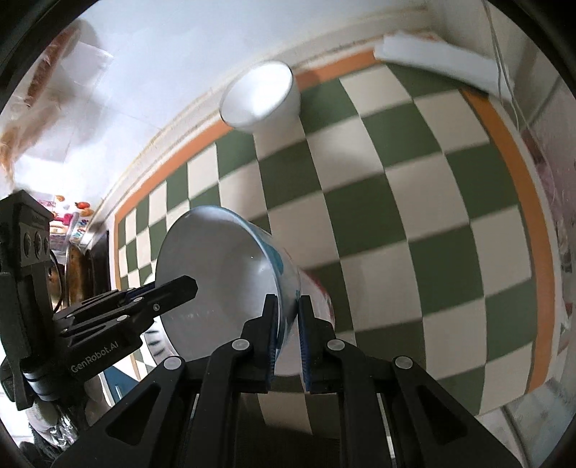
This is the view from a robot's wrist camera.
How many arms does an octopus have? An octopus has eight arms.
Out of the white bowl at (257,95) and the point at (223,281), which is closer in? point at (223,281)
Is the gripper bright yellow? No, it's black.
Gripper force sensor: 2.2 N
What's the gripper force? 2.2 N
please estimate depth for the point at (239,153)
In cm, please. 33
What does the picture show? A black robot gripper is at a white round container above a dark green and off-white checkered floor, with another white container further away.
How far off is the point at (177,286) from whoever took this picture in cm? 14
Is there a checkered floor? Yes, there is.
